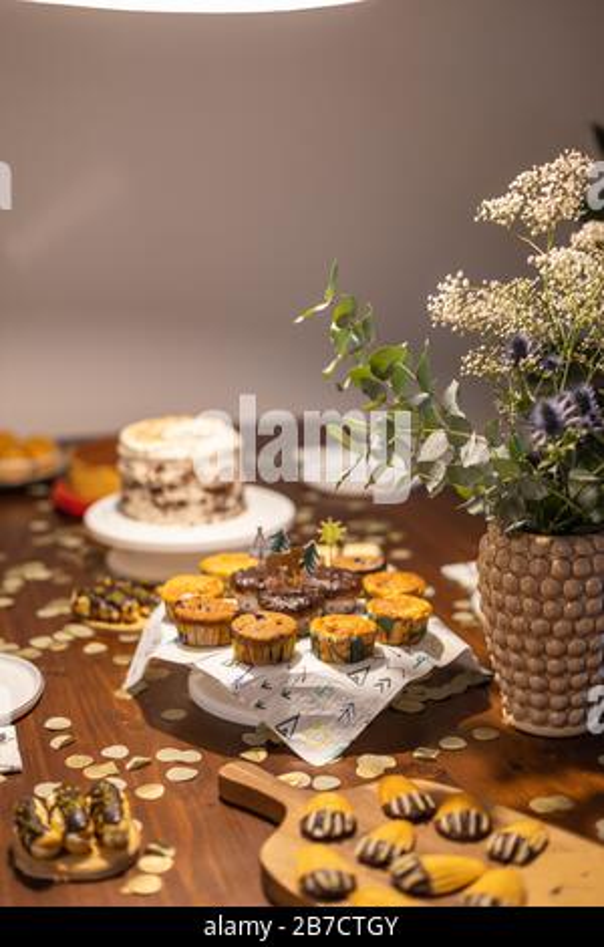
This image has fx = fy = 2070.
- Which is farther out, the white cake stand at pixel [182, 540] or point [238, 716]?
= white cake stand at pixel [182, 540]
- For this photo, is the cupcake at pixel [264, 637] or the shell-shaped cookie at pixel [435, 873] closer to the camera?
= shell-shaped cookie
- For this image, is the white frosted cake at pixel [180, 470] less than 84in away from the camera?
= No.
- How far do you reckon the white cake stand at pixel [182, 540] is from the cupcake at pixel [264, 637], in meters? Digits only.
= 0.496
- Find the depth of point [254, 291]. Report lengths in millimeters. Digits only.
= 3598
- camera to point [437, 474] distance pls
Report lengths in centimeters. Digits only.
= 214.1
